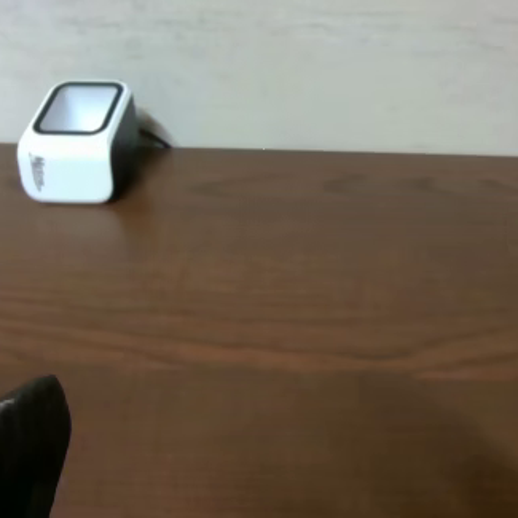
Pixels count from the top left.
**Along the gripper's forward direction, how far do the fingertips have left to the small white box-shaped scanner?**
Still 38.2 cm.

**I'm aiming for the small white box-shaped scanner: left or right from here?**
Hmm, left.

